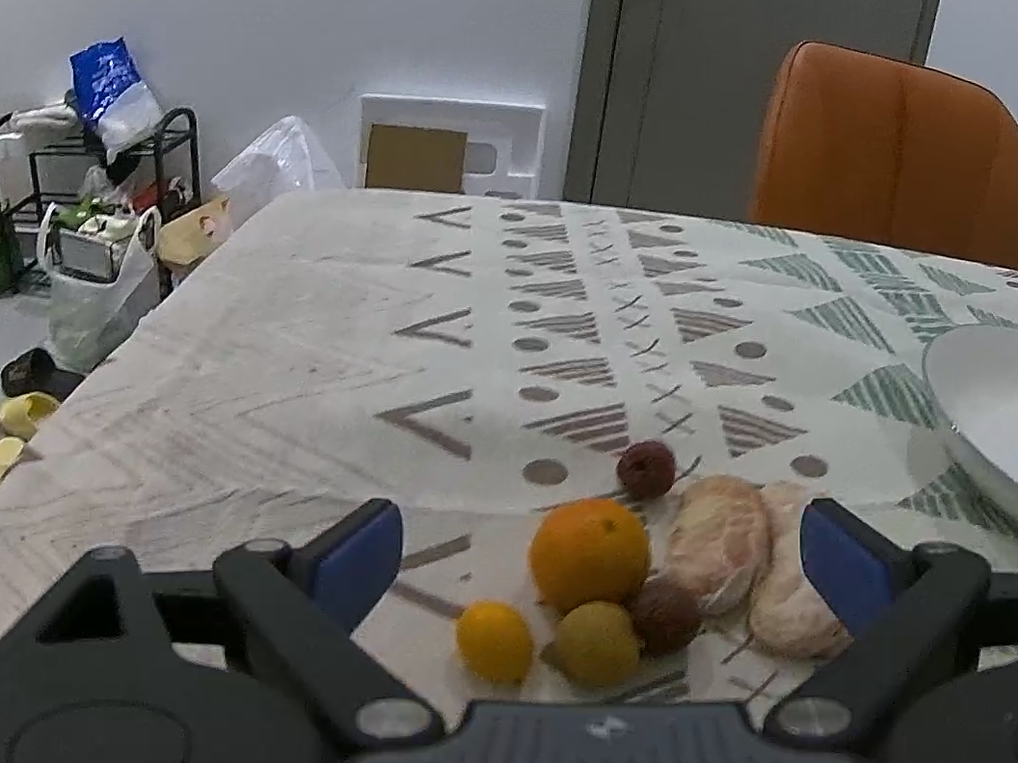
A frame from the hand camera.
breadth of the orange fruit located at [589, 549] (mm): 41
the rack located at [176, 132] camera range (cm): 155.5
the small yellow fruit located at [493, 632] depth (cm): 20.7
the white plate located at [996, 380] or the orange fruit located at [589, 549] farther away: white plate
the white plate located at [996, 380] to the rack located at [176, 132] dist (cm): 186.2
